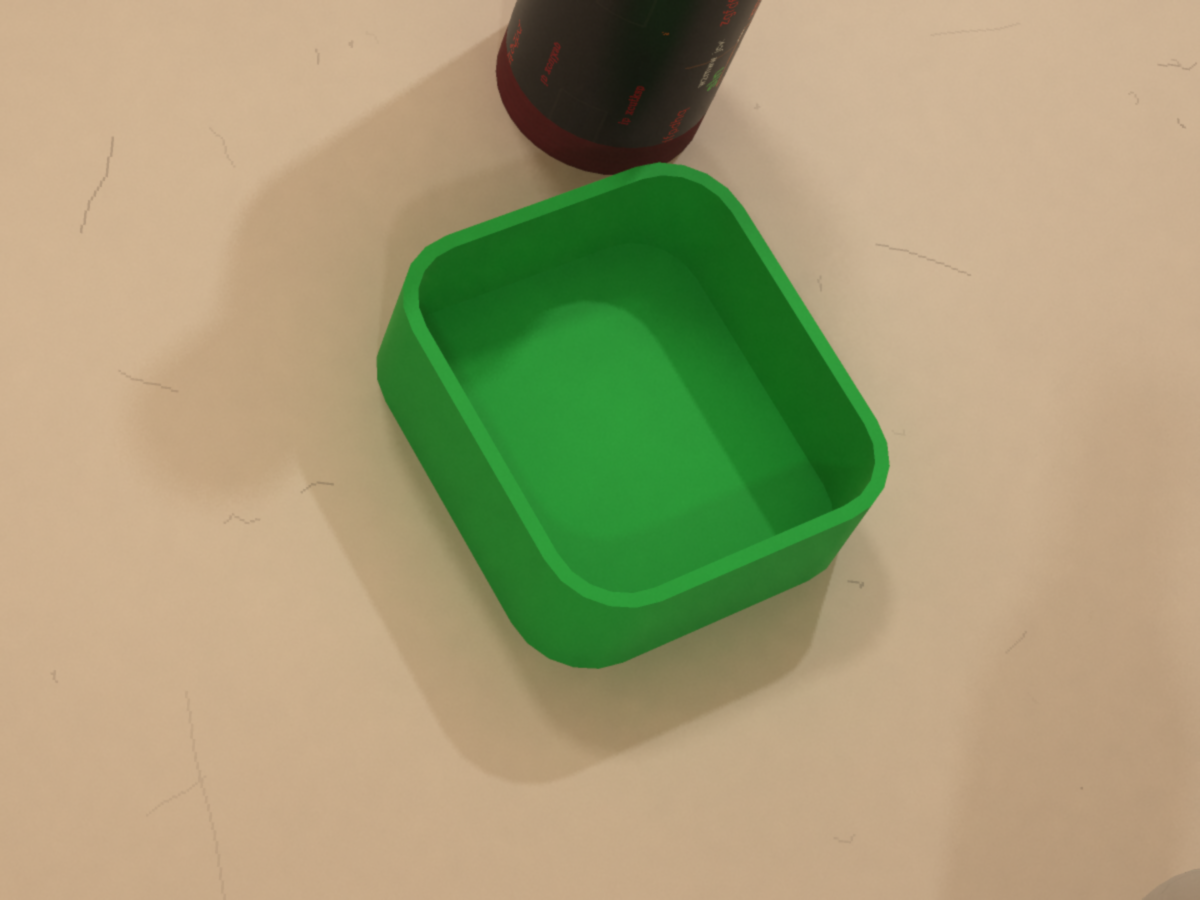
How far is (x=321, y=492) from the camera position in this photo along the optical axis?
0.825m

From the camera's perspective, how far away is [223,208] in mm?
859

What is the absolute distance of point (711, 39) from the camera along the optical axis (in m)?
0.843

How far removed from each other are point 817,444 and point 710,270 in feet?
0.200

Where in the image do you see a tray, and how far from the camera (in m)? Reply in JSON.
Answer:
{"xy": [628, 413], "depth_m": 0.857}

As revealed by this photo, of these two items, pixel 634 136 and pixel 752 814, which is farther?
pixel 634 136

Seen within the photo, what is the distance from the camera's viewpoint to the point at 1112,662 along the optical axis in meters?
0.861

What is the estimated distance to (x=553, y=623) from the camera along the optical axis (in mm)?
803

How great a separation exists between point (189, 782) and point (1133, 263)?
33.9 centimetres

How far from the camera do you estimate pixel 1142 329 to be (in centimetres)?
91.8

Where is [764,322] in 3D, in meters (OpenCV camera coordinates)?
(0.046, -0.036, 0.858)

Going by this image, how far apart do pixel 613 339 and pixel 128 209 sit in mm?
141

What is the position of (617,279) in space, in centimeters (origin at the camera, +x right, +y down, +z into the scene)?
(0.5, -4.9, 87.7)

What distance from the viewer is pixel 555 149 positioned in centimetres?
89.1

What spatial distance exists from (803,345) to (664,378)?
1.75 inches

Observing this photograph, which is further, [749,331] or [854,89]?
[854,89]

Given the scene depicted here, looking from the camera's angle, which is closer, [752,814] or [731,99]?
[752,814]

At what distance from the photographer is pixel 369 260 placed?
0.863m
